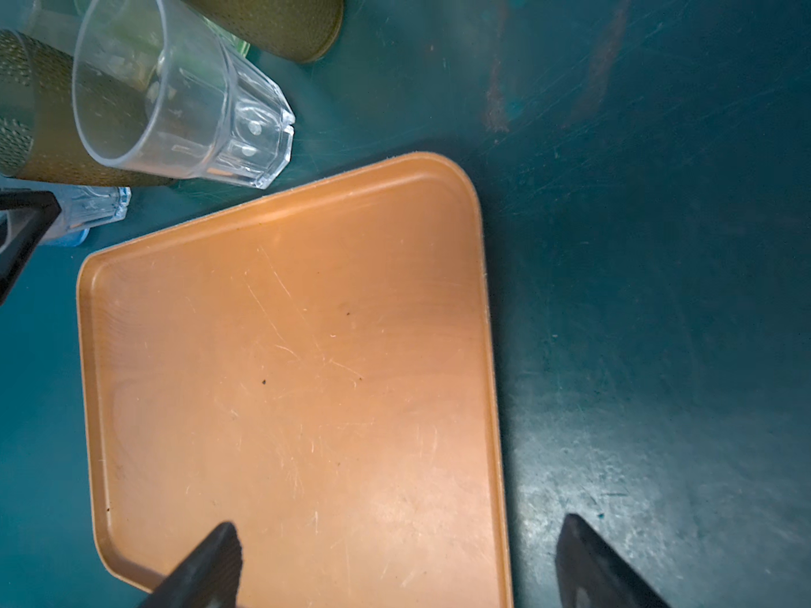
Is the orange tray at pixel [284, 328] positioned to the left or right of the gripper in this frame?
left
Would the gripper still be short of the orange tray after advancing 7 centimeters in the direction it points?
yes
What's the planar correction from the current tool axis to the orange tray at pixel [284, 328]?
left by 6.5 centimeters / down by 3.2 centimeters
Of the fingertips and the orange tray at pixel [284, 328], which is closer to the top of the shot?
the orange tray at pixel [284, 328]
